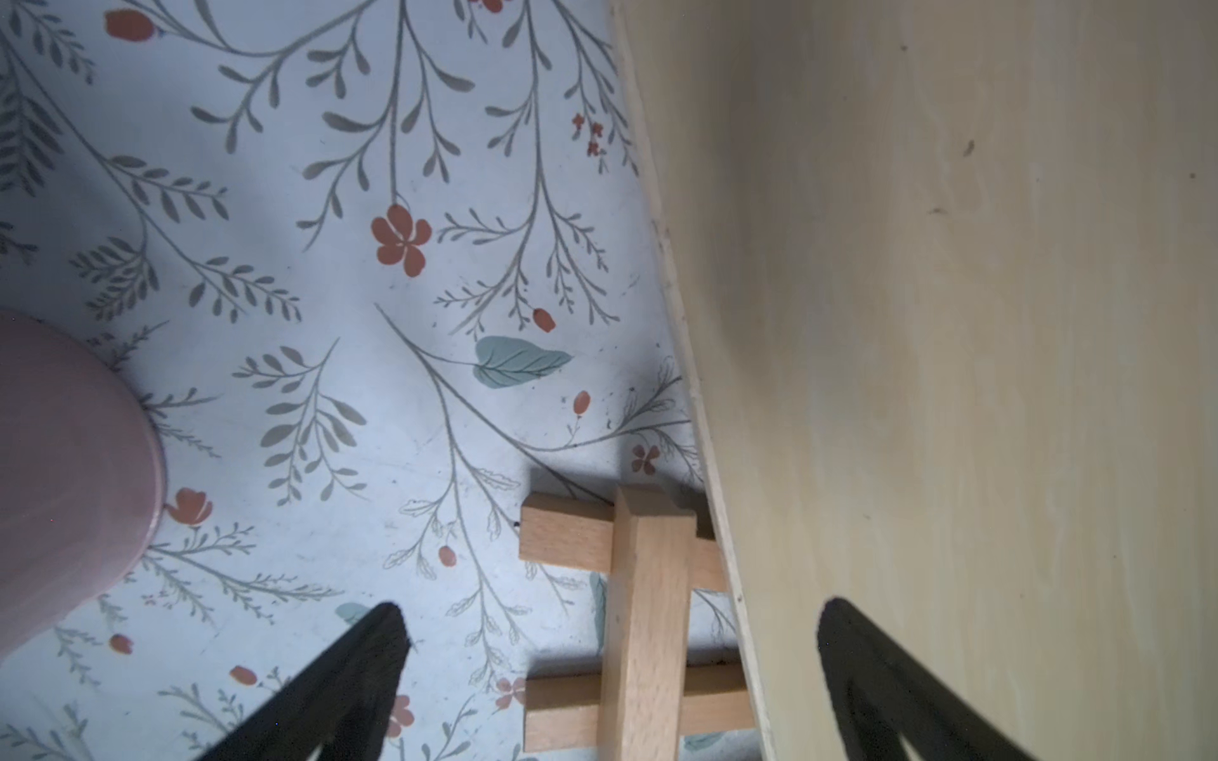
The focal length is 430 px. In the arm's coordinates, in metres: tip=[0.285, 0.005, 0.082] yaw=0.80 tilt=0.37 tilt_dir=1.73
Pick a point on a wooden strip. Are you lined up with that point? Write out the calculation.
Wooden strip: at (564, 527)
Spot straight below the gripper: (571, 504)
Offset right in the picture ≈ -0.003 m
Offset up in the picture ≈ -0.006 m
Picture right, in the arm's axes = (cos(yaw), sin(yaw)) = (cos(0.80), sin(0.80)) = (0.697, 0.717)
Picture up, in the arm's axes = (-sin(yaw), cos(yaw)) = (-0.717, 0.697)
Move = offset right × picture right + offset up × picture up = -0.003 × (0.697, 0.717) + (-0.006) × (-0.717, 0.697) = (0.002, -0.006) m
Goal = tip + move = (0.285, 0.005) + (0.002, -0.006) = (0.287, -0.001) m
Distance to move = √(0.002² + (-0.006)²) = 0.006 m
Lined up (within 0.02 m)? 0.006 < 0.02, so yes
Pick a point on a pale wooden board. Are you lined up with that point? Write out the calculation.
Pale wooden board: at (945, 321)
Spot straight below the gripper: (571, 504)
Offset right in the picture ≈ 0.123 m
Offset up in the picture ≈ 0.060 m
Picture right, in the arm's axes = (cos(yaw), sin(yaw)) = (cos(0.80), sin(0.80)) = (0.697, 0.717)
Picture up, in the arm's axes = (-sin(yaw), cos(yaw)) = (-0.717, 0.697)
Move = offset right × picture right + offset up × picture up = 0.123 × (0.697, 0.717) + 0.060 × (-0.717, 0.697) = (0.043, 0.130) m
Goal = tip + move = (0.285, 0.005) + (0.043, 0.130) = (0.328, 0.135) m
Distance to move = √(0.043² + 0.130²) = 0.137 m
Lined up (within 0.02 m)? 0.137 ≥ 0.02, so no
